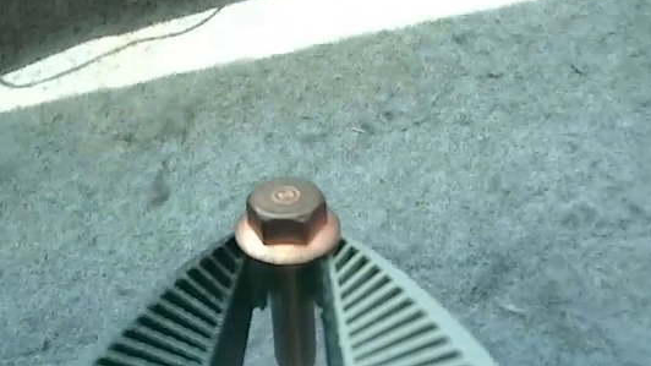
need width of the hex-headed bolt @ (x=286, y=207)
1.5 centimeters.
